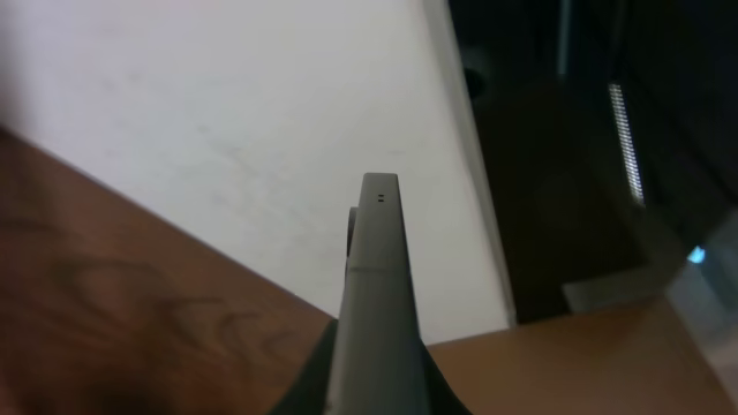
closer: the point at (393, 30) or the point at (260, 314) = The point at (393, 30)
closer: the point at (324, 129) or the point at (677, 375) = The point at (324, 129)
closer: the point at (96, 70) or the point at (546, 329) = The point at (96, 70)
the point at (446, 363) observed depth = 44.0 inches
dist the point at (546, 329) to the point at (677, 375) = 11.7 inches
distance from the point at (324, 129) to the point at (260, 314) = 13.6 inches
